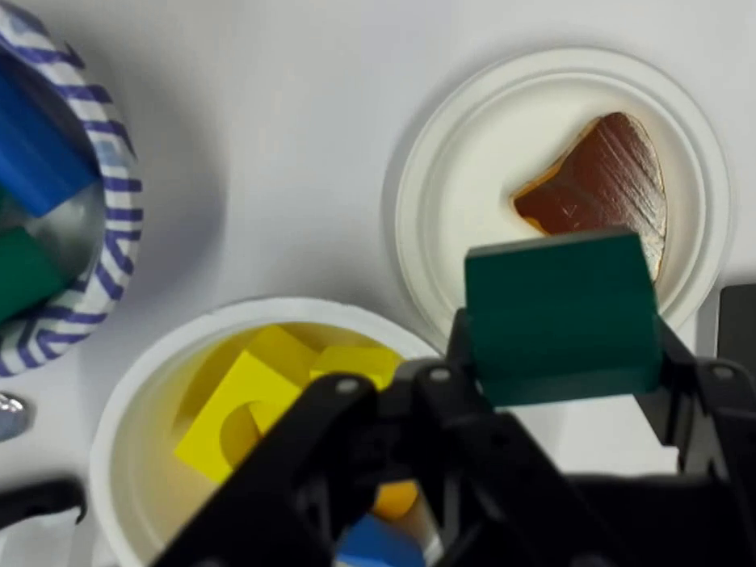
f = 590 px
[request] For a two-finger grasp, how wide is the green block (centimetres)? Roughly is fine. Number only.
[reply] 4
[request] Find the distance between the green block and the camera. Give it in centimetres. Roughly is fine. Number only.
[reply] 14
